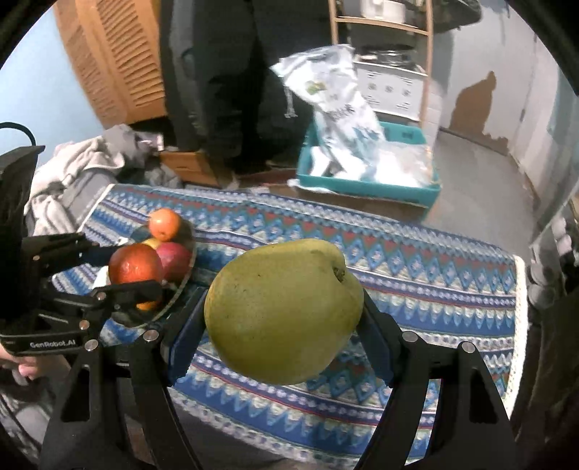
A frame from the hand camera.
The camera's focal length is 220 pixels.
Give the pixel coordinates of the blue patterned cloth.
(398, 275)

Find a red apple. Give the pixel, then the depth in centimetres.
(175, 261), 34.3cm

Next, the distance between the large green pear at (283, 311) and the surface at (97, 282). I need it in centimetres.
56.2

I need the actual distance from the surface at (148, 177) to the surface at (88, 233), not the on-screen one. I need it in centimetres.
48.7

